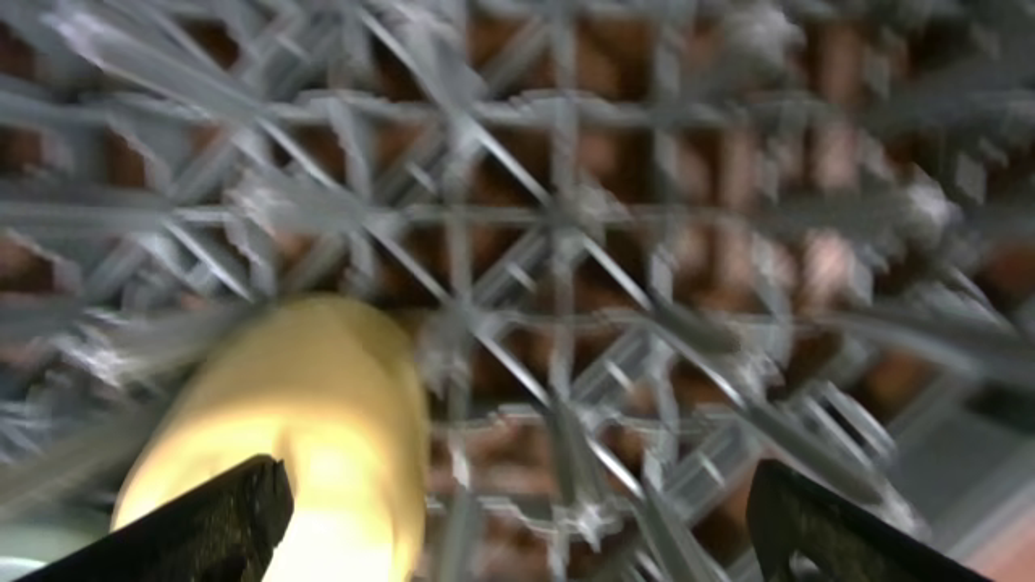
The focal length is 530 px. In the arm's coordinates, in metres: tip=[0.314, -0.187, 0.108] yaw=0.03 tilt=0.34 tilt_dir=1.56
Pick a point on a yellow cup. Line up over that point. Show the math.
Yellow cup: pixel (291, 429)
Going straight down, the gripper lands at: (509, 360)
Offset right in the picture ≈ -0.051 m
Offset up in the picture ≈ 0.000 m
Picture right, in the arm's axes = (cos(yaw), sin(yaw)) = (cos(0.03), sin(0.03)) = (1.000, 0.030)
Picture up, in the arm's axes = (-sin(yaw), cos(yaw)) = (-0.030, 1.000)
Move = offset right · picture right + offset up · picture up = -0.051 · (1.000, 0.030) + 0.000 · (-0.030, 1.000) = (-0.051, -0.002) m
Goal = tip + move = (0.314, -0.187) + (-0.051, -0.002) = (0.263, -0.189) m
Distance to move = √((-0.051)² + (-0.002)²) = 0.051 m
Lined up to begin with (within 0.02 m)? 0.051 ≥ 0.02, so no
